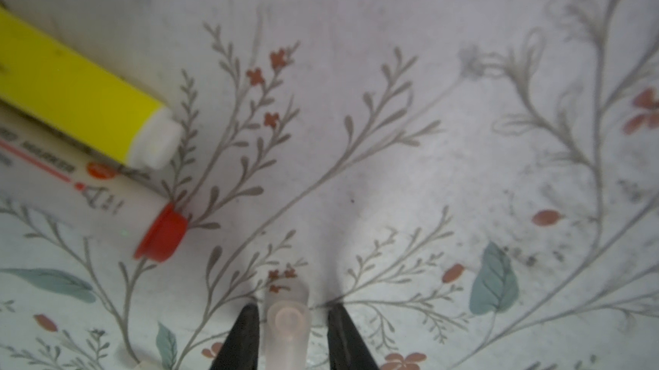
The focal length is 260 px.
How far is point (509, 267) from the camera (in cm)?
8.5
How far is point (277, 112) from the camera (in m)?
0.064
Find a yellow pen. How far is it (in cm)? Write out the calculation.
Location: (50, 71)
Endpoints: (23, 111), (63, 44)
Apparent size = √((63 − 23)² + (111 − 44)²) = 78 px
Physical size ≈ 1.5 cm
Distance = focal length × physical size / apparent size = 260 × 1.5 / 78 = 5.0 cm
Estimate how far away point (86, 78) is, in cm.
5.1
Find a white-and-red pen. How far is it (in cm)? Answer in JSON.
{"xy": [42, 174], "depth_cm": 5.5}
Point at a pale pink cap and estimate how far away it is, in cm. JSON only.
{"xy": [286, 342], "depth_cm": 8.9}
